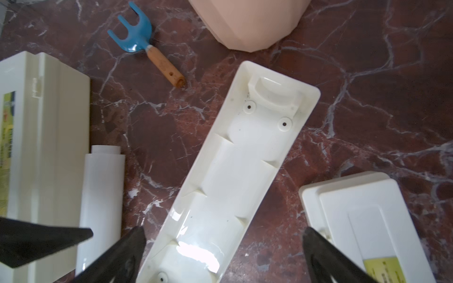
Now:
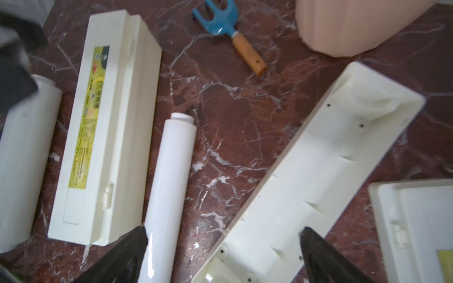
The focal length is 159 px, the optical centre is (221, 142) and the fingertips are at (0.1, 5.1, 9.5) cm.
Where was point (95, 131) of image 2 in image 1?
[9, 182]
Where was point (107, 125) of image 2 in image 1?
[19, 173]
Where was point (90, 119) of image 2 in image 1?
[5, 170]
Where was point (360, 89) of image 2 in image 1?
[269, 86]
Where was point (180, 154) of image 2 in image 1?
[104, 187]
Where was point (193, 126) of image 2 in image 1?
[118, 156]
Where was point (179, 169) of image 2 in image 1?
[105, 202]
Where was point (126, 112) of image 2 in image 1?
[41, 153]
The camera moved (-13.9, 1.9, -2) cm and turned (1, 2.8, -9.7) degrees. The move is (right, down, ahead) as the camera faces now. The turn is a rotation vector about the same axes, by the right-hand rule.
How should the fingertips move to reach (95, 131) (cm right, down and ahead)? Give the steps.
In image 1: (9, 182)
Lens distortion: small
Corrected for the turn = (9, 182) rotated by (-1, -2.8, 9.7) degrees = (-19, 148)
Shift in x = -19 - 95 = -114 px
Pixels from centre = -19 - 221 = -240 px
Depth = (focal length * move right - pixels from centre * move ahead) / shift = (159 * (-13.9) - (-240) * (-2)) / (-114) = (-2210.1 - 480) / (-114) = -2690.1 / (-114) = 23.6 cm
Right of the camera = (x - centre x) * depth / focal length = (95 - 221) * 23.6 / 159 = -18.7 cm
Down from the camera = (y - centre y) * depth / focal length = (131 - 142) * 23.6 / 159 = -1.6 cm
Offset = (right, down, depth) - fingertips = (-18.7, -1.6, 23.6) - (0.1, 5.1, 9.5) = (-18.8, -6.7, 14.1) cm
Between the fingers? no
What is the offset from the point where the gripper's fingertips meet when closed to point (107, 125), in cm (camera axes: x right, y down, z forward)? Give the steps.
In image 1: (19, 173)
Lens distortion: small
Corrected for the turn = (19, 173) rotated by (-1, -2.8, 9.7) degrees = (-6, 140)
Shift in x = -6 - 107 = -113 px
Pixels from centre = -6 - 221 = -227 px
Depth = (focal length * move right - pixels from centre * move ahead) / shift = (159 * (-13.9) - (-227) * (-2)) / (-113) = (-2210.1 - 454) / (-113) = -2664.1 / (-113) = 23.6 cm
Right of the camera: about -16.8 cm
Down from the camera: about -2.4 cm
Offset = (right, down, depth) - fingertips = (-16.8, -2.4, 23.6) - (0.1, 5.1, 9.5) = (-16.9, -7.5, 14.1) cm
Between the fingers? no
